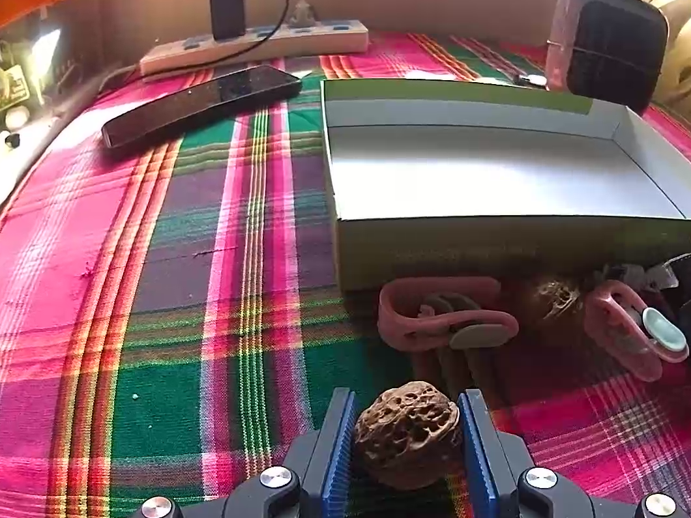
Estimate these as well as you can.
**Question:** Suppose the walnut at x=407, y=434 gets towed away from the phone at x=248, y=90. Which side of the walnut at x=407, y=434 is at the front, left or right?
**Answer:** right

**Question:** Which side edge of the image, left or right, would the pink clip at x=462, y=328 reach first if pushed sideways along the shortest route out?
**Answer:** right

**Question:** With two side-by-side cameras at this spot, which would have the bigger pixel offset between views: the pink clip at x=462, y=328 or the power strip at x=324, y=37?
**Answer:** the pink clip

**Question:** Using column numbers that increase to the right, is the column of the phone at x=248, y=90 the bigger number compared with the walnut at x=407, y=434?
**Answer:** no

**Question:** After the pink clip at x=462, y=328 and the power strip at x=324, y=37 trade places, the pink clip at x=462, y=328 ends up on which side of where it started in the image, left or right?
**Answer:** left

